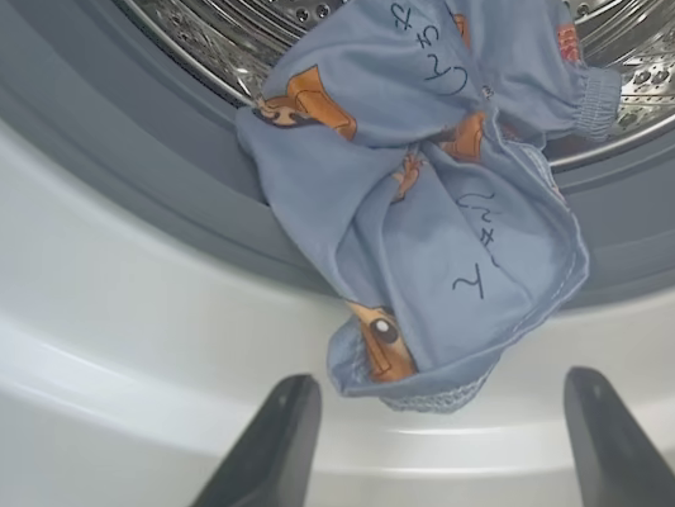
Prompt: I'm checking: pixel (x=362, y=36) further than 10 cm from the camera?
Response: yes

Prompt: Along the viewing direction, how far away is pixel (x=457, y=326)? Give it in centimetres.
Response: approx. 18.4 cm

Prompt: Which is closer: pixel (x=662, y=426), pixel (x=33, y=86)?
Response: pixel (x=33, y=86)

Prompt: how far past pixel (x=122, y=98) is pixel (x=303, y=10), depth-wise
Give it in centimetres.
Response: approx. 31.7 cm

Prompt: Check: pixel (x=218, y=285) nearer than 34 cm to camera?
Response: yes

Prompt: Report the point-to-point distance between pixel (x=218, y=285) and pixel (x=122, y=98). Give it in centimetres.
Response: approx. 6.6 cm

